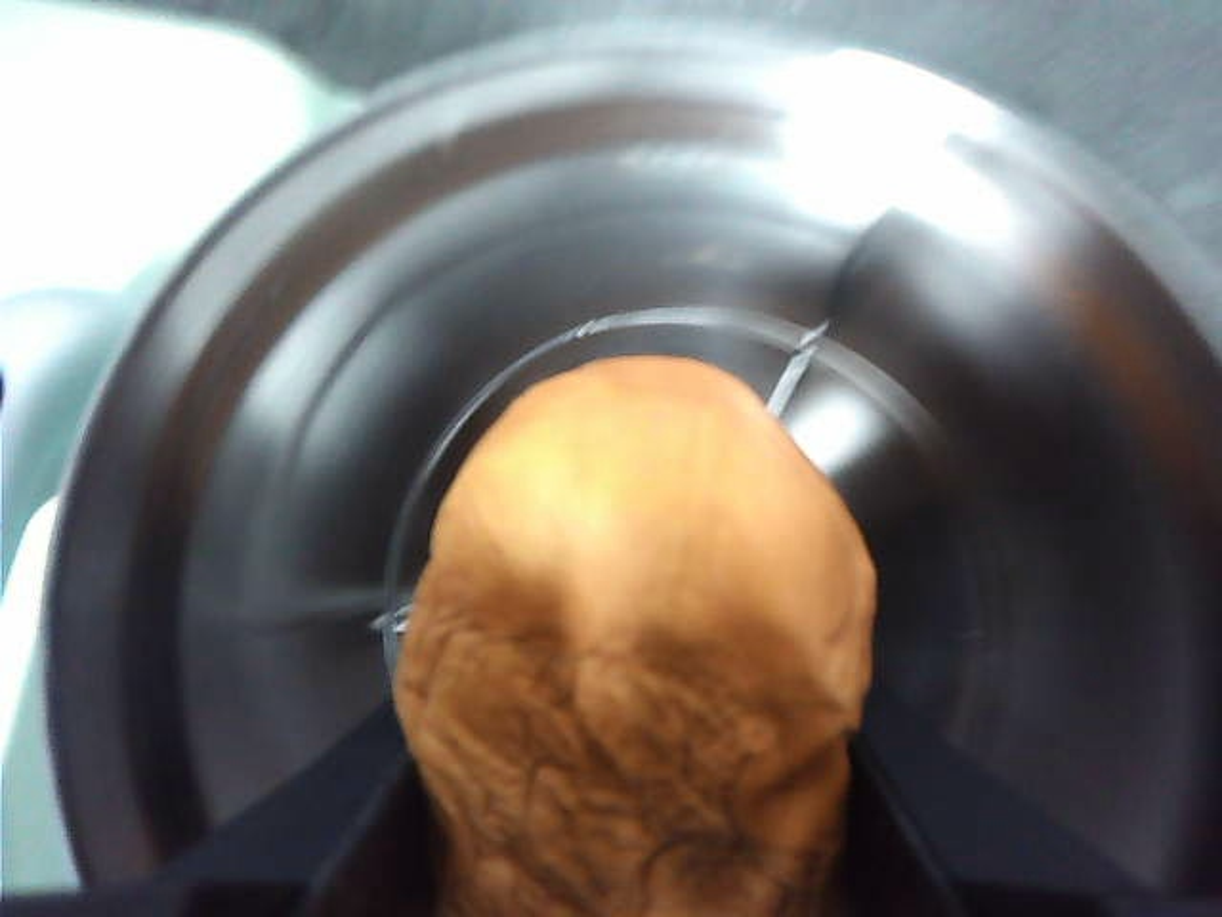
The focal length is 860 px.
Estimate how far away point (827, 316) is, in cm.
13.7
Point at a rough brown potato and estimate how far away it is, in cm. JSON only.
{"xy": [634, 673], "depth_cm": 7.2}
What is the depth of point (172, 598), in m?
0.110
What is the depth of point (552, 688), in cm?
7.3
